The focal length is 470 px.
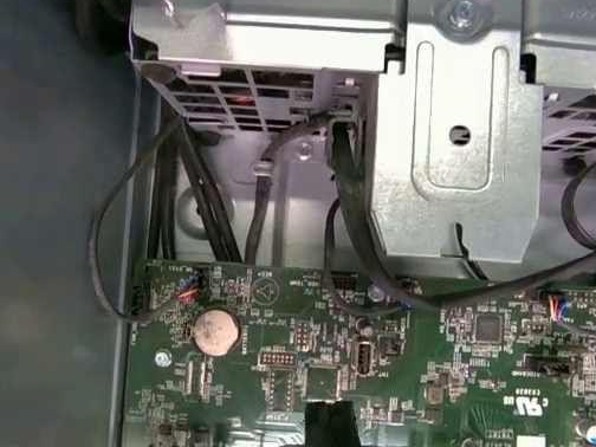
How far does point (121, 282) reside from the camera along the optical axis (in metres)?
0.204

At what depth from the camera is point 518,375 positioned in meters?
0.211

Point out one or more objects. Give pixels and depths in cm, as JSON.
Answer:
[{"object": "metal bracket", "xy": [462, 137], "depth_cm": 13.4}]

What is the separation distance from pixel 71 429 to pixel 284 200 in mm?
130

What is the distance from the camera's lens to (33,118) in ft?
0.438

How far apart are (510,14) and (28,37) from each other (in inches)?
5.35

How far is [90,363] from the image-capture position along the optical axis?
0.594ft

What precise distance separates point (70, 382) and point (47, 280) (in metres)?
0.043

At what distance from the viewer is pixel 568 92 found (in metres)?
0.141

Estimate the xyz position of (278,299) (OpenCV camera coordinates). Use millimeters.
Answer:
(-9, 35, 213)

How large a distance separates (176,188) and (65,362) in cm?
9.8

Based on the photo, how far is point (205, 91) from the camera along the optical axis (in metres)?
0.167

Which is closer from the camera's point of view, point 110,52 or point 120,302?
point 110,52

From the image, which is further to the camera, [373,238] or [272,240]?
[272,240]

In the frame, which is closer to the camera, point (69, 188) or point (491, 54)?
point (491, 54)

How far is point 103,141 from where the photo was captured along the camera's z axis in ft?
0.590

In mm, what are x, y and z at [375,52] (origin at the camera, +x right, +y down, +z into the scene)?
(23, -50, 137)

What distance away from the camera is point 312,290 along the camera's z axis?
21.3 centimetres
